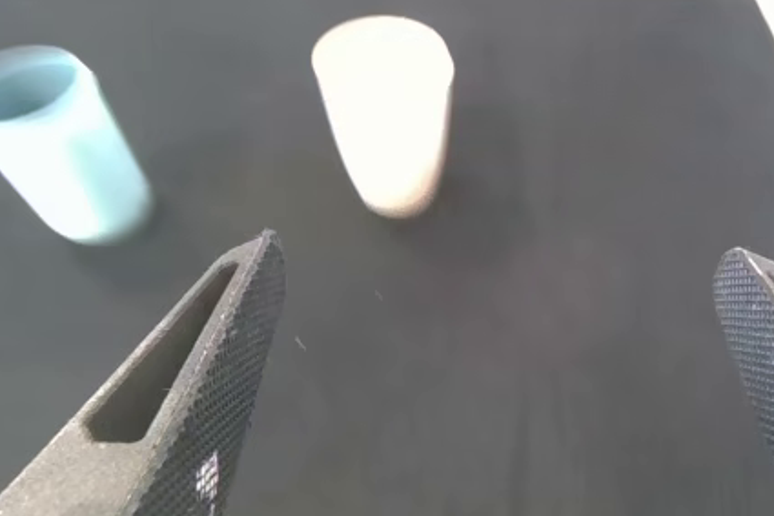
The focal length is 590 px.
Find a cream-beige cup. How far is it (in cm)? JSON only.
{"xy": [385, 112], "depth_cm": 33.9}
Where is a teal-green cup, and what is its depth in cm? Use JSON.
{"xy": [48, 141], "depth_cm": 32.9}
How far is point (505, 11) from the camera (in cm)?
57.5
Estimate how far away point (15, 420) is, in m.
0.327
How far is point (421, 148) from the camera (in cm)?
36.2
